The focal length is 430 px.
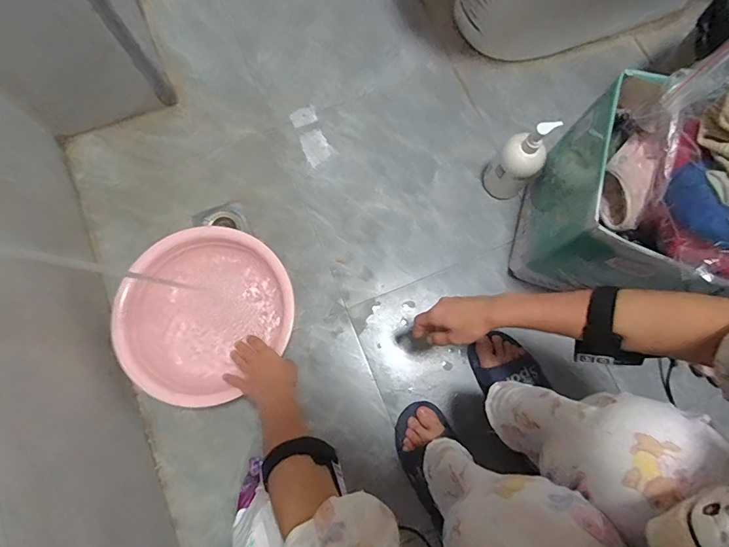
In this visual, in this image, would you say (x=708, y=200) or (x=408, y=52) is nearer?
(x=708, y=200)

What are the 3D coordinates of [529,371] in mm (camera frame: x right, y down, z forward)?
(274, 163, 707)

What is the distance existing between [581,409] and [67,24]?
32.50 inches

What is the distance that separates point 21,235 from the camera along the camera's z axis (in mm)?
582

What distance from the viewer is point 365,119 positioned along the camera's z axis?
855mm

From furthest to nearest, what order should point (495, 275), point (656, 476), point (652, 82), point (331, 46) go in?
point (331, 46), point (495, 275), point (652, 82), point (656, 476)

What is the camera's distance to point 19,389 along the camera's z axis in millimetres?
495

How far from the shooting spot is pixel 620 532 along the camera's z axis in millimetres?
297

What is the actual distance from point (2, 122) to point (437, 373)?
80.2 cm

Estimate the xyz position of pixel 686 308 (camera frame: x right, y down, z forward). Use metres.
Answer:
(0.306, 0.033, 0.403)

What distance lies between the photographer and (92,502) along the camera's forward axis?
1.767ft

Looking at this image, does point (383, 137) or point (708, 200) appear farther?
point (383, 137)

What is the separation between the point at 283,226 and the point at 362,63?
1.243 feet

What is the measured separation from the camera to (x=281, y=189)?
0.824 meters

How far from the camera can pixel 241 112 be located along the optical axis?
2.820ft

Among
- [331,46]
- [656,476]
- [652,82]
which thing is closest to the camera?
[656,476]

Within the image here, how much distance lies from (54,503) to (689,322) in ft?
2.271

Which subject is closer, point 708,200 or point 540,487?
point 540,487

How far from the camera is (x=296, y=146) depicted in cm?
84.6

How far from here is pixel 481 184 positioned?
2.714ft

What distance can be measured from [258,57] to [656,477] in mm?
923

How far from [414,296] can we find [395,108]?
38.3cm

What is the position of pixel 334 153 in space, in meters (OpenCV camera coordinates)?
(-0.060, -0.238, 0.844)
